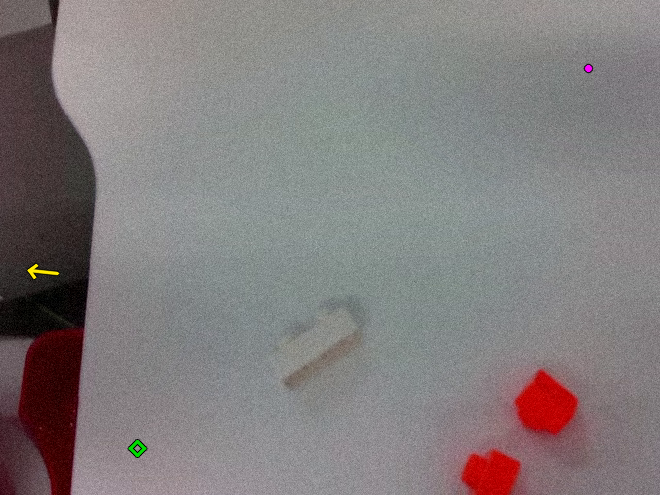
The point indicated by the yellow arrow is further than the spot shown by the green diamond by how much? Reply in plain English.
Approximately 72.1 centimeters.
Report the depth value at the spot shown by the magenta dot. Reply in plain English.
Approximately 25.6 centimeters.
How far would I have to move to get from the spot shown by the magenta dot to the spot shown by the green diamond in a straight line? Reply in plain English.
Close to 22.6 centimeters.
